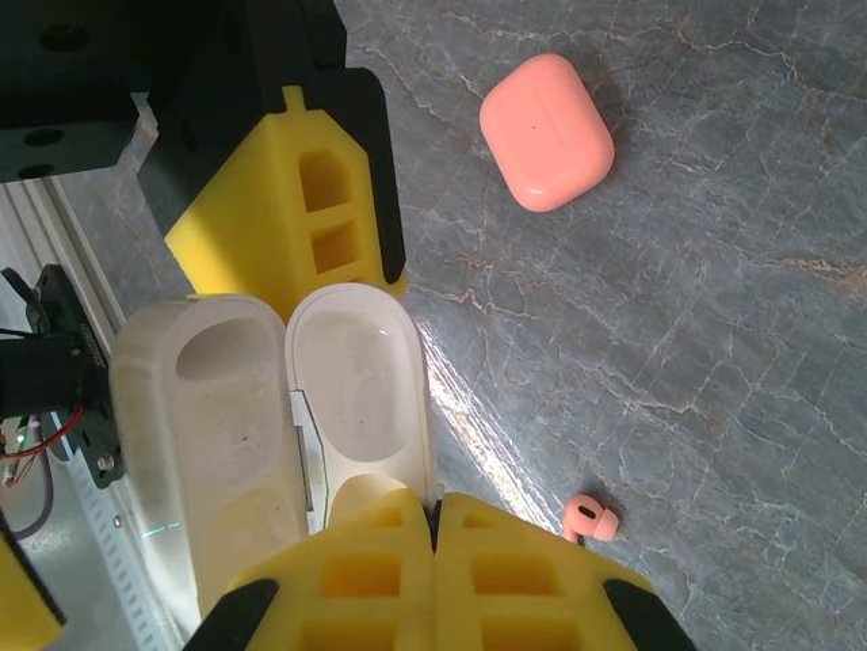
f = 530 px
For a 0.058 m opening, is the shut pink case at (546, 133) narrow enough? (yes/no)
yes
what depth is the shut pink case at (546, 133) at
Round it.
Maybe 21 cm.
